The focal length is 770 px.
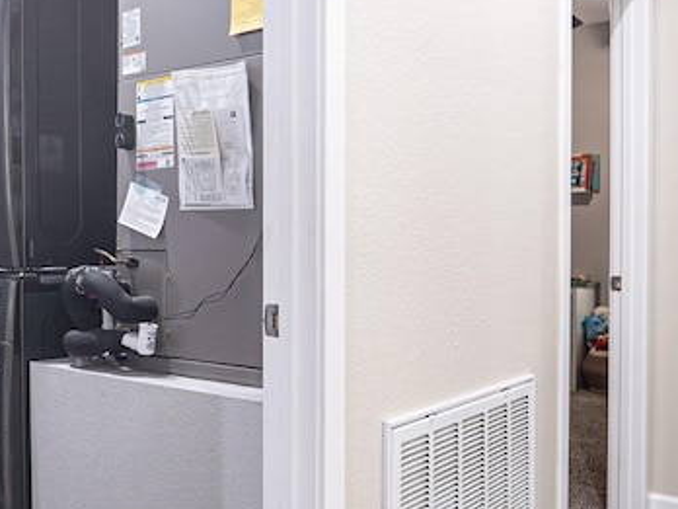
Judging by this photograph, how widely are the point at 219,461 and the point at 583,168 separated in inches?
183

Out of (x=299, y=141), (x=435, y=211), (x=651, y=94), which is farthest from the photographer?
(x=651, y=94)

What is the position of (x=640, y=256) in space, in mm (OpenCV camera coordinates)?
(1088, 7, 2746)

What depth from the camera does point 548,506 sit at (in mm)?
2050

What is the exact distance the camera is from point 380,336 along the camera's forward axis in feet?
4.71

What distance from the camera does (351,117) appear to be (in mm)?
1358

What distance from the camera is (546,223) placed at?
205cm

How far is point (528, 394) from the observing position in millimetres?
1913

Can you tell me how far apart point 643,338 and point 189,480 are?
1.82m

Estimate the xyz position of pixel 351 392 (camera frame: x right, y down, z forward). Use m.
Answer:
(0.02, 0.24, 1.36)

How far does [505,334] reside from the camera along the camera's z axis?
1.86 m

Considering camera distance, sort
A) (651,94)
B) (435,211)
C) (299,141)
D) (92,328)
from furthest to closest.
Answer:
1. (651,94)
2. (92,328)
3. (435,211)
4. (299,141)

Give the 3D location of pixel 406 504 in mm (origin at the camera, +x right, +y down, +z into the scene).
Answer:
(131, 483, 1492)

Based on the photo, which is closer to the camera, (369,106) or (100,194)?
(369,106)

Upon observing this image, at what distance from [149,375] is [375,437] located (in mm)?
589

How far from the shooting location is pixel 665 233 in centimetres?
278

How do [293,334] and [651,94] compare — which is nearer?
[293,334]

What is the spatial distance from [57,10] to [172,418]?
1111 mm

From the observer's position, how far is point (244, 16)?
5.18 feet

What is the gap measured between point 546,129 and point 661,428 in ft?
4.50

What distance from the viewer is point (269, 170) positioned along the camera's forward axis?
1.35 meters

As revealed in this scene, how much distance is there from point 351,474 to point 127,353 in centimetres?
72

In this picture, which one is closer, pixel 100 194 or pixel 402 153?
pixel 402 153
